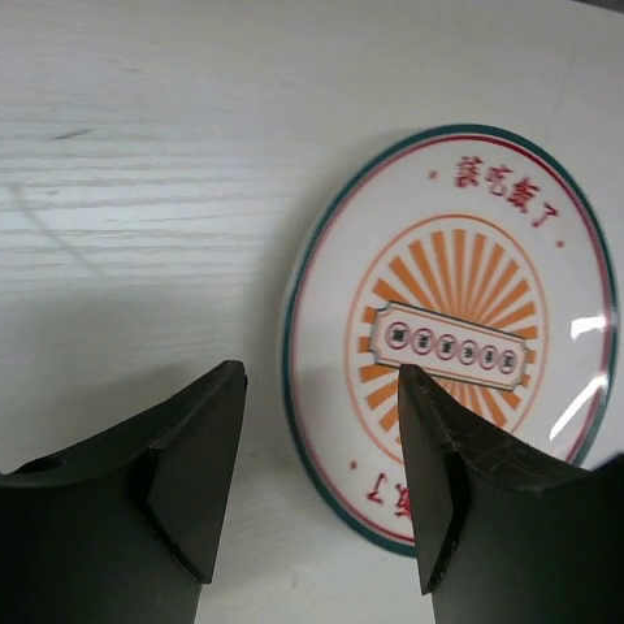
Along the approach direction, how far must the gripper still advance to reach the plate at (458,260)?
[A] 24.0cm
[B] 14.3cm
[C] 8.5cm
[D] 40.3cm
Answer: C
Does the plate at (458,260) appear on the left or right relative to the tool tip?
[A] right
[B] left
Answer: A
